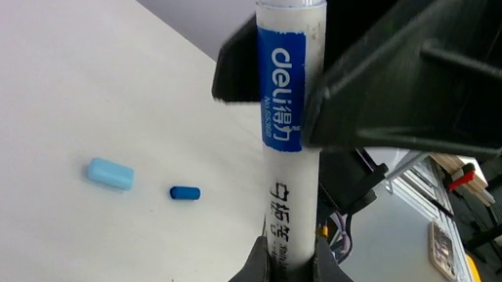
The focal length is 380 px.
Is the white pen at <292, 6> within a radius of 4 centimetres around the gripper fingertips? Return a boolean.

false

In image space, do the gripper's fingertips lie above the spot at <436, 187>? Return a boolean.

false

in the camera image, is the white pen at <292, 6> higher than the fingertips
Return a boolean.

true

